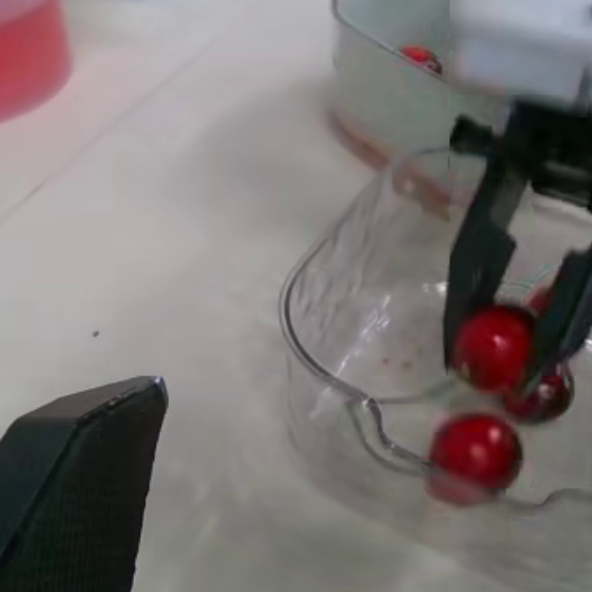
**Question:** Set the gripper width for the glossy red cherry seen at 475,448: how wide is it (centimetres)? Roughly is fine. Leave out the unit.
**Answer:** 3

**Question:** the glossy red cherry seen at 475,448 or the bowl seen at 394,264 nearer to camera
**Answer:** glossy red cherry

